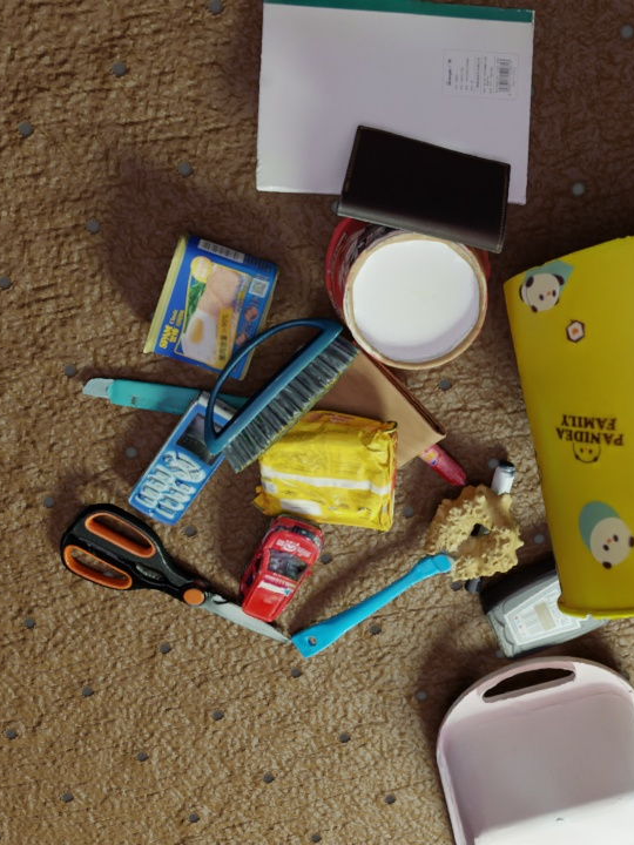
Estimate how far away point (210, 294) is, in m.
0.84
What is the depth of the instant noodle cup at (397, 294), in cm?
84.6
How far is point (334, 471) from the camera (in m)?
0.89
